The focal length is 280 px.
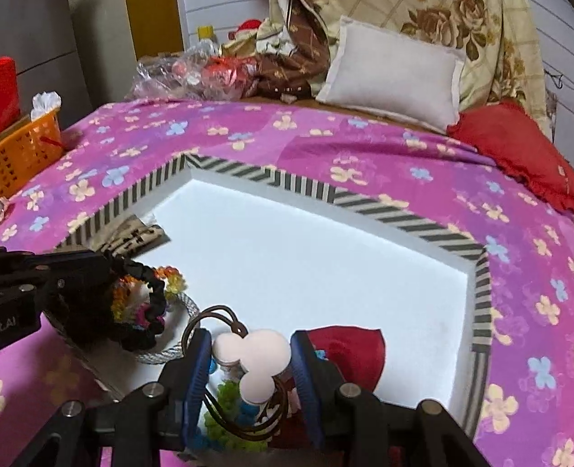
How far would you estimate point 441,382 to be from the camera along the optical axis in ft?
0.470

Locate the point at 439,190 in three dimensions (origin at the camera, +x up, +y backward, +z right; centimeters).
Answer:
(6.1, -32.6, 20.3)

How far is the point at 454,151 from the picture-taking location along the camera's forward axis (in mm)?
394

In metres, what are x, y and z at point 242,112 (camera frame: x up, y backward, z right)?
(0.264, -0.553, -0.088)

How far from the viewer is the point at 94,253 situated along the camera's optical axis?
13.7cm

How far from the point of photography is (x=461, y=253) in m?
0.206

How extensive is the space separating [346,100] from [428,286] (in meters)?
0.647

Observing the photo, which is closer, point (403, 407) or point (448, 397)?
point (403, 407)

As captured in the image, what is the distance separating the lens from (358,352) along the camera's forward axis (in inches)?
5.06

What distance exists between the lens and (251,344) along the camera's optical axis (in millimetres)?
115

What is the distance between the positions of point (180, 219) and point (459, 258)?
0.866 feet

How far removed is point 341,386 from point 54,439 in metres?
0.085

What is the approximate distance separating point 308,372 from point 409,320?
126 millimetres

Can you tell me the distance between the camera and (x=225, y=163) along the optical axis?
284 mm

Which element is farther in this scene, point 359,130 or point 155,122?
point 155,122

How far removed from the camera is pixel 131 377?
0.457ft
